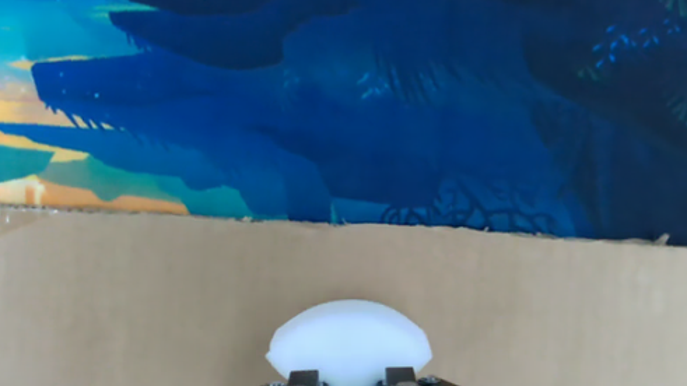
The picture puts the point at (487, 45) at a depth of 11.3 inches.
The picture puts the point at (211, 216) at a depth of 11.4 inches.
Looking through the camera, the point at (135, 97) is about 11.4 inches away.
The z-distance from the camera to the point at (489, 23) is 11.3 inches.
